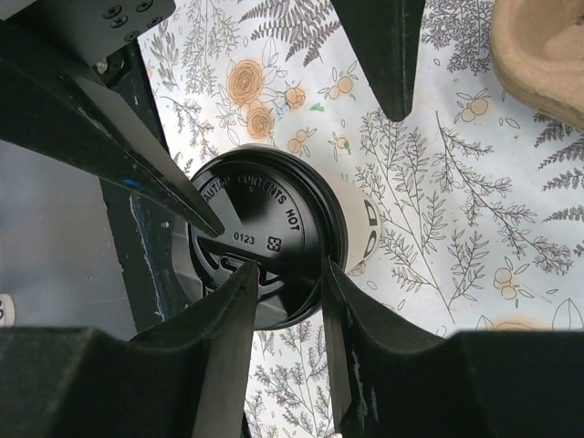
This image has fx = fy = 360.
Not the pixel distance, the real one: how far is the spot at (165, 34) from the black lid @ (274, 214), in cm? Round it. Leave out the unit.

31

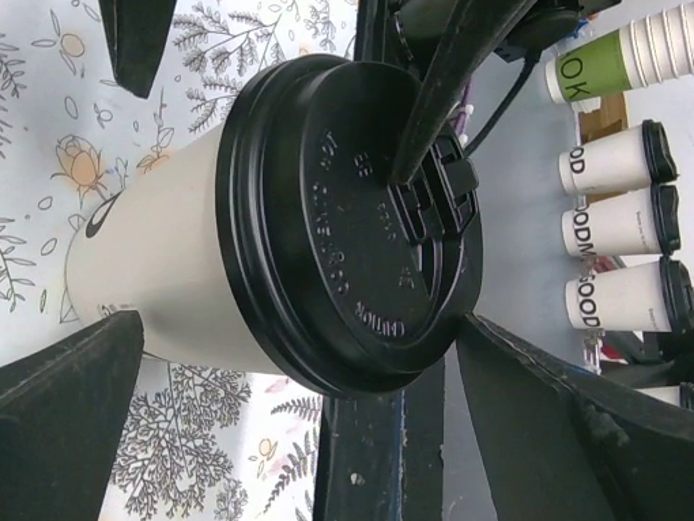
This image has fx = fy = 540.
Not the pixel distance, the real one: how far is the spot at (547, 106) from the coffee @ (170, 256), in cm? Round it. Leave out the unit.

73

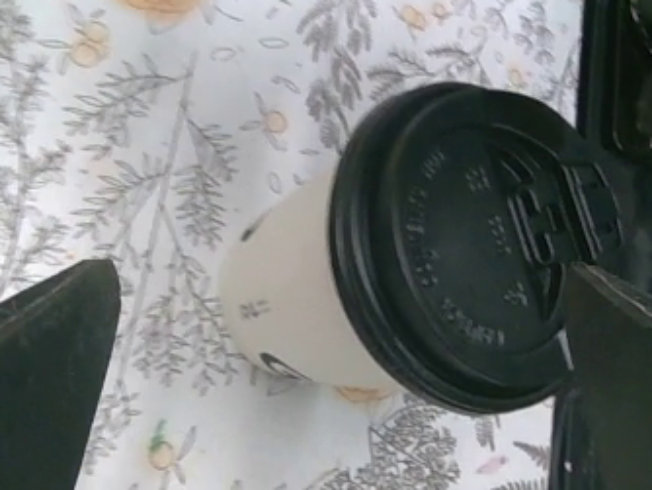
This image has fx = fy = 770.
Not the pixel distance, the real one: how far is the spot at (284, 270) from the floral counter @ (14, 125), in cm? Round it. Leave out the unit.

11

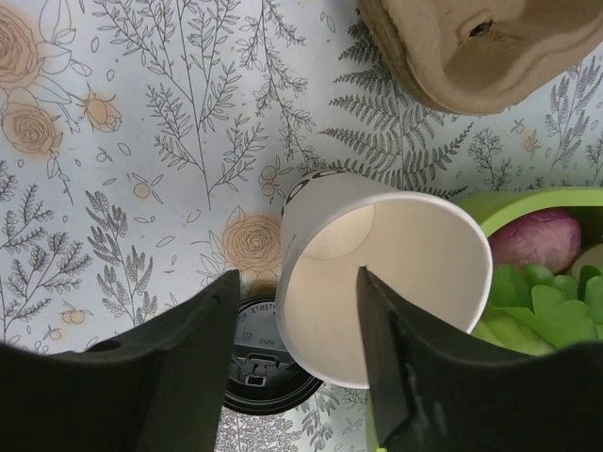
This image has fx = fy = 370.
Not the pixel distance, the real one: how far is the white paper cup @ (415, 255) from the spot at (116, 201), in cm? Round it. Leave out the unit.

18

